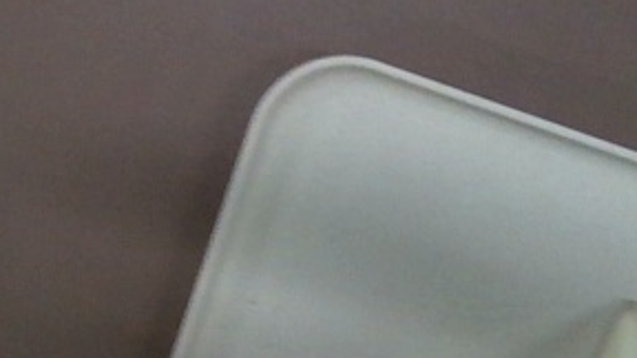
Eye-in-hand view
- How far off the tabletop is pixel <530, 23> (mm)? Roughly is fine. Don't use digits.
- zero millimetres
